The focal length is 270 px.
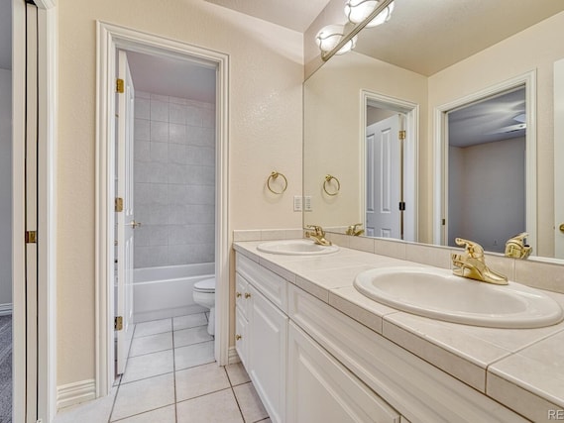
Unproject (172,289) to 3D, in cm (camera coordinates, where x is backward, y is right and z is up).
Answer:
(-258, -103, -74)

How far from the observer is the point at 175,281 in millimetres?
2601

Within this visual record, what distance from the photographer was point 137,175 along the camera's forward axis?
3.00m

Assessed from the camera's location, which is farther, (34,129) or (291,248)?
(291,248)

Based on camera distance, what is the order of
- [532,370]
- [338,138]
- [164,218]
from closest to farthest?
[532,370] → [338,138] → [164,218]

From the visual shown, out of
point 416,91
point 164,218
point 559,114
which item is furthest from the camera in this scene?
point 164,218

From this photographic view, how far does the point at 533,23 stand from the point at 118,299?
2.24m

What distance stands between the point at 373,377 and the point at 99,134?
1.64 m

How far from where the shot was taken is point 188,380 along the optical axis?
5.20 feet

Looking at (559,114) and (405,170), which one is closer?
(559,114)

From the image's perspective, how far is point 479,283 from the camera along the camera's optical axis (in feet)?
2.56

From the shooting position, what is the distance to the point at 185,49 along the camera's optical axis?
1649 mm

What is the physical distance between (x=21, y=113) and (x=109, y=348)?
4.03 feet

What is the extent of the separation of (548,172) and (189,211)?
3122mm

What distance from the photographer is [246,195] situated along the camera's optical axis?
1800 millimetres

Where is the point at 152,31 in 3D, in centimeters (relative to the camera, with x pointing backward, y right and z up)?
(-157, -74, 104)

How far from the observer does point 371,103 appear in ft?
4.80

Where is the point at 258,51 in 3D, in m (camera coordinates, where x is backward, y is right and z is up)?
(-1.84, -0.16, 1.10)

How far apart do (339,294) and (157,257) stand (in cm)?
285

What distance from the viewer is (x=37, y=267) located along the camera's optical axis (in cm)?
125

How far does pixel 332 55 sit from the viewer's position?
166 centimetres

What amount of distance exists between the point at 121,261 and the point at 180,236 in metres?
1.56
